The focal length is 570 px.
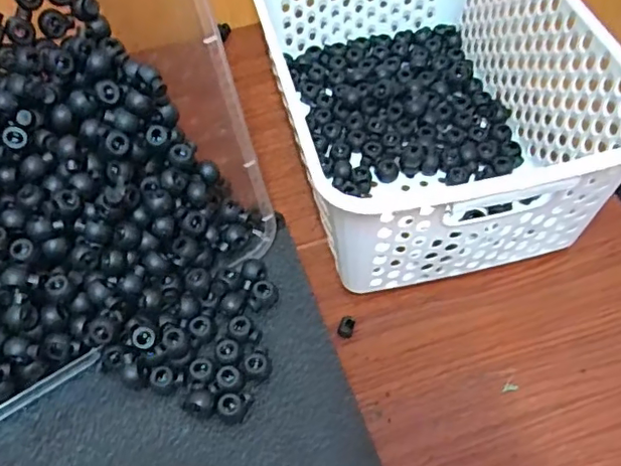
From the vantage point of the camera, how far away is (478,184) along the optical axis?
310 millimetres

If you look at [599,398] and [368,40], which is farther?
[368,40]

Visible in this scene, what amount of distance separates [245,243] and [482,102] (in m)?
0.240

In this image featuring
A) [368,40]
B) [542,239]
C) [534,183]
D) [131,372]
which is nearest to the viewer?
[534,183]

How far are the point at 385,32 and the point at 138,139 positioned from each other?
0.904ft

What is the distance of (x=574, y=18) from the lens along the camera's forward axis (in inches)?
15.72

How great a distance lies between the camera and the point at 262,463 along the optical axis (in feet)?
1.041

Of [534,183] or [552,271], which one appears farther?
[552,271]

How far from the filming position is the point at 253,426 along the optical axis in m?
0.332

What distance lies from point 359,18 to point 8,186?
34.2 centimetres

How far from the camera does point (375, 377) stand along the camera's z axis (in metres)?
0.361

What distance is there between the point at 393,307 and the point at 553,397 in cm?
11.8

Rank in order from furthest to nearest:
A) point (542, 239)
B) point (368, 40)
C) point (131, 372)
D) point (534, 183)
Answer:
point (368, 40), point (542, 239), point (131, 372), point (534, 183)

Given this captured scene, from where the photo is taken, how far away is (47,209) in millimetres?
356

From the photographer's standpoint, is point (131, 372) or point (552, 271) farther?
point (552, 271)

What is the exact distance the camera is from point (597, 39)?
0.381 meters

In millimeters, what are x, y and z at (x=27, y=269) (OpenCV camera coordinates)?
(-170, 23, 340)

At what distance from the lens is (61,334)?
0.350 metres

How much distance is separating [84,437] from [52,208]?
0.466 ft

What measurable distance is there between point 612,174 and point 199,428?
28.8 cm

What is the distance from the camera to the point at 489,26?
1.649ft

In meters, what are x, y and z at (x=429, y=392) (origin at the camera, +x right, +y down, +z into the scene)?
(0.076, 0.103, 0.354)

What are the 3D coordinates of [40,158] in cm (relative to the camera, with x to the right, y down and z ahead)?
(-17.3, -4.5, 37.4)
